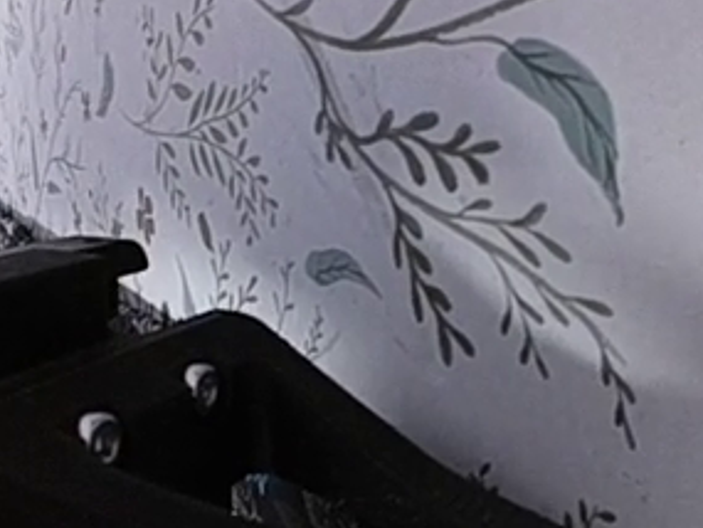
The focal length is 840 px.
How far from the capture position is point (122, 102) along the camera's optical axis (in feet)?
0.819

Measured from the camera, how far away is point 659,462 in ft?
0.308

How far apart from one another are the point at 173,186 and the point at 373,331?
0.095 metres

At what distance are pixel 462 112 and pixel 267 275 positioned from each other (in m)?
0.075

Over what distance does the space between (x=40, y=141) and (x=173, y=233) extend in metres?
0.176

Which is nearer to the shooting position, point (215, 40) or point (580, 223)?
point (580, 223)

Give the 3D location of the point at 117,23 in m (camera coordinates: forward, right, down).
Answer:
(0.243, -0.072, -0.072)

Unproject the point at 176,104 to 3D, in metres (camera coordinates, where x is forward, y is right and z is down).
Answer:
(0.209, -0.045, -0.040)

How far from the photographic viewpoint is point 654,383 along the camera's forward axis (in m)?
0.093

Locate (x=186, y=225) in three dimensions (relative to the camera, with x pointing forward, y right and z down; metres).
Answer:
(0.216, -0.043, -0.010)

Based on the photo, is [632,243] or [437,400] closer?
[632,243]

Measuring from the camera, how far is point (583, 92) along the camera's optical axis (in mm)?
95

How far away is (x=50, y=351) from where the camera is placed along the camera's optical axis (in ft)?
0.401

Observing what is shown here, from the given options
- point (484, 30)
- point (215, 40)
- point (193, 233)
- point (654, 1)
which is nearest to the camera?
point (654, 1)

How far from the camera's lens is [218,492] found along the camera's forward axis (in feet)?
0.382

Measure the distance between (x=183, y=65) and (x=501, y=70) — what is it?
0.114 meters

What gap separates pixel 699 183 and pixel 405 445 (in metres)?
0.051

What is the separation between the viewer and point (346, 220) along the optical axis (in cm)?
14.7

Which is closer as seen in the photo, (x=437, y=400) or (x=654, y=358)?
(x=654, y=358)

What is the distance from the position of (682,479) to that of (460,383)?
0.042 meters

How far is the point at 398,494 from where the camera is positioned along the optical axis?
104 millimetres

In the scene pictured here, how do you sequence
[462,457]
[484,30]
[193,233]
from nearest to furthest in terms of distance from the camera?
[484,30] → [462,457] → [193,233]

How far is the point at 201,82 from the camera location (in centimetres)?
19.3
